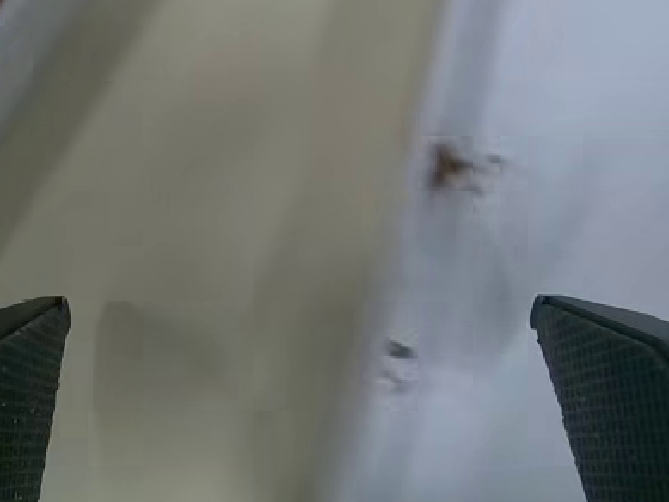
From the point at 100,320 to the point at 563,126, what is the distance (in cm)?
9.6

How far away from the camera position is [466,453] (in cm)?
12.2

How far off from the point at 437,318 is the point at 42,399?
0.071 metres

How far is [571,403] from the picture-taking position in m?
0.097

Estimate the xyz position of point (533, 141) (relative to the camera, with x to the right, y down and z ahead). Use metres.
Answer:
(0.038, -0.021, 0.137)

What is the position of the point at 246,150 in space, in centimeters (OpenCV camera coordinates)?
(-1.7, -1.9, 13.1)

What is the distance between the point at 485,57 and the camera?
0.460 feet

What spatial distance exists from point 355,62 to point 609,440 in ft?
0.279

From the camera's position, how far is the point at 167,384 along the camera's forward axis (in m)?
0.118

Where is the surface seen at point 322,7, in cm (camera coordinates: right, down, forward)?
(-0.3, -5.0, 14.0)

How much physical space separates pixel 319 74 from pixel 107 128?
43 millimetres

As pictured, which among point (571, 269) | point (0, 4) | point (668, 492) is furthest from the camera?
point (571, 269)

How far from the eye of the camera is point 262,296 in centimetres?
12.4

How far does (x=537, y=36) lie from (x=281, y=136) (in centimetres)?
5.5

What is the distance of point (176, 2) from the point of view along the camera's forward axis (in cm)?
13.5

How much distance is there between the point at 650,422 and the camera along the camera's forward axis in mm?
79

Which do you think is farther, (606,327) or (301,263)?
(301,263)

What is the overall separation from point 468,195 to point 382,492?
0.187 ft

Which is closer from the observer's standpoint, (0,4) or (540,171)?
(0,4)

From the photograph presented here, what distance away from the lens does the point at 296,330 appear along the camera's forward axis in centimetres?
12.4

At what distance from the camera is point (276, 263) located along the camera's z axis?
0.126m

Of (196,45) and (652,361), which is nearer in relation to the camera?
(652,361)

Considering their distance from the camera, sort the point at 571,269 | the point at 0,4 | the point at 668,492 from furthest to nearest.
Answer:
the point at 571,269
the point at 0,4
the point at 668,492
